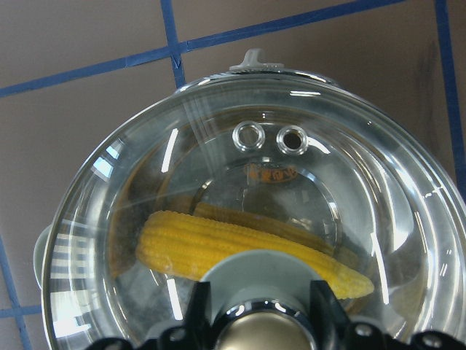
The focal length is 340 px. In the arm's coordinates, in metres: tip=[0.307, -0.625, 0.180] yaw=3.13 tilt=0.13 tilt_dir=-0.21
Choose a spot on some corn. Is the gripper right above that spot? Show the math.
Corn: pixel (180, 244)
Spot straight below the gripper: (260, 299)
Offset right in the image ~ -0.063 m
Offset up in the image ~ 0.002 m
Image right, in the arm's axes = (cos(yaw), sin(yaw)) = (cos(3.13), sin(3.13)) = (-1.000, 0.012)
Image up, in the arm's axes = (-sin(yaw), cos(yaw)) = (-0.012, -1.000)
Move = offset right * image right + offset up * image up = -0.063 * (-1.000, 0.012) + 0.002 * (-0.012, -1.000) = (0.063, -0.003) m
New position = tip + move = (0.307, -0.625) + (0.063, -0.003) = (0.370, -0.628) m
Distance to move = sqrt(0.063**2 + (-0.003)**2) = 0.063 m
Lined up (within 0.02 m)? 0.063 >= 0.02, so no
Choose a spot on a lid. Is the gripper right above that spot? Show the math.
Lid: pixel (325, 196)
Spot straight below the gripper: (260, 299)
Offset right in the image ~ 0.046 m
Offset up in the image ~ 0.034 m
Image right, in the arm's axes = (cos(yaw), sin(yaw)) = (cos(3.13), sin(3.13)) = (-1.000, 0.012)
Image up, in the arm's axes = (-sin(yaw), cos(yaw)) = (-0.012, -1.000)
Move = offset right * image right + offset up * image up = 0.046 * (-1.000, 0.012) + 0.034 * (-0.012, -1.000) = (-0.046, -0.033) m
New position = tip + move = (0.307, -0.625) + (-0.046, -0.033) = (0.261, -0.658) m
Distance to move = sqrt((-0.046)**2 + (-0.033)**2) = 0.057 m
Lined up (within 0.02 m)? 0.057 >= 0.02, so no
